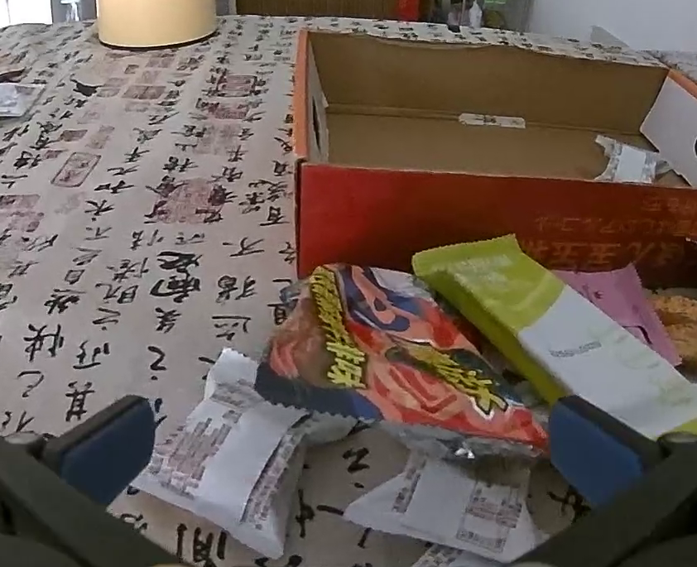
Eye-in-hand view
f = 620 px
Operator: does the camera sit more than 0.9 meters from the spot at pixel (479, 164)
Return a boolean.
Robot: False
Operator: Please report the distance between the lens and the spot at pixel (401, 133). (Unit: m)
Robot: I'd estimate 0.465 meters.
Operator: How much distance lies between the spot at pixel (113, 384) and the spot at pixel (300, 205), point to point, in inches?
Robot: roughly 4.6 inches
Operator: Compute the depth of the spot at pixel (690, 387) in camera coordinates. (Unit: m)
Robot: The spot at pixel (690, 387) sits about 0.186 meters away.
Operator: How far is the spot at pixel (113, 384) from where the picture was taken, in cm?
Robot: Estimated at 25.2 centimeters.
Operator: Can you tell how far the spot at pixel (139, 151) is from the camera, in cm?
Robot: Estimated at 41.7 centimeters.
